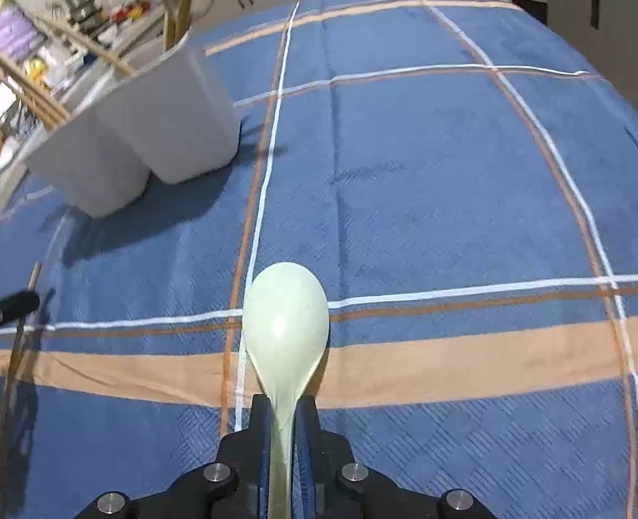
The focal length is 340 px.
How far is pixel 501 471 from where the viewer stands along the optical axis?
0.310 ft

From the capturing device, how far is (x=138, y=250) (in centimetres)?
20.6

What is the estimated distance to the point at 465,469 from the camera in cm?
9.9

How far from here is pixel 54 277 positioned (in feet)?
0.74

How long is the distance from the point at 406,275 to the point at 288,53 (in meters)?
0.29

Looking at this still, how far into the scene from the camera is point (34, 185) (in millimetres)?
370

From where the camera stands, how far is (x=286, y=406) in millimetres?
118

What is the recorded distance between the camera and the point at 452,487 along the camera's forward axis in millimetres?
97

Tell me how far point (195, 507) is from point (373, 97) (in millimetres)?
252

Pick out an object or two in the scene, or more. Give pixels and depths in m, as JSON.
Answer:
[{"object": "pale green spoon", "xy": [287, 314], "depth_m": 0.135}]

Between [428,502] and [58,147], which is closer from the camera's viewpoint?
[428,502]

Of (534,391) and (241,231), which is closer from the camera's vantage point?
(534,391)

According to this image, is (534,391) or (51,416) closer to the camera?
(534,391)

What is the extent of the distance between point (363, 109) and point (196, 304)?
0.17 meters

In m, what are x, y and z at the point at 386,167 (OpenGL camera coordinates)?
(0.038, 0.052, -0.186)

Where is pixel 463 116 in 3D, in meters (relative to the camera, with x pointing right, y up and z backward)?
(0.095, 0.096, -0.196)

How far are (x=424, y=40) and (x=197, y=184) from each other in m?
0.25

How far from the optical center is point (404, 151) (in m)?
0.19
